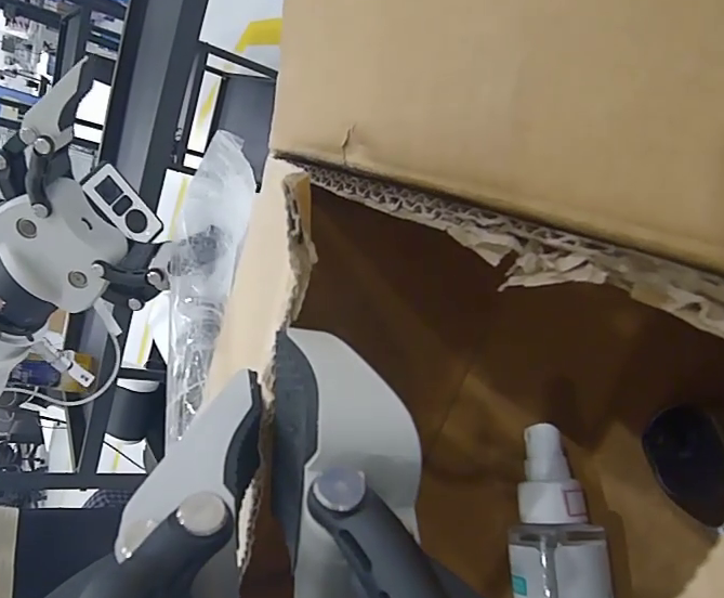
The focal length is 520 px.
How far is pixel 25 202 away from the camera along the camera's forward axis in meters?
0.267

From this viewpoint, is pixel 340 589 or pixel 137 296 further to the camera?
pixel 137 296

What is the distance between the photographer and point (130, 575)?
64 mm

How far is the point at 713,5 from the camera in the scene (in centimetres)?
7.8

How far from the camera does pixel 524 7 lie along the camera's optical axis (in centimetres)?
10.3

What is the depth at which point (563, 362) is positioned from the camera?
1.119ft

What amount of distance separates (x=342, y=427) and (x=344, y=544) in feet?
0.068

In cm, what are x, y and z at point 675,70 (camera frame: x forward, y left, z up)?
(8.3, -4.5, 3.3)

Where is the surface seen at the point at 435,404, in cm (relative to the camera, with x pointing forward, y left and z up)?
(33.0, -4.3, -7.0)

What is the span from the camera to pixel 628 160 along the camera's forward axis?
8.7 cm

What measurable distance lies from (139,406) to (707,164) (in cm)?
139.5

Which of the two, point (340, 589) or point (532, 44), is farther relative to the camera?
point (532, 44)

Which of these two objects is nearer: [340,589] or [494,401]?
[340,589]

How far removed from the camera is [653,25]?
0.281 ft

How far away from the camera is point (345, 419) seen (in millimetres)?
90

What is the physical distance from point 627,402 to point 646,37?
28.7 cm

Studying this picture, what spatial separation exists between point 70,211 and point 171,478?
0.250m
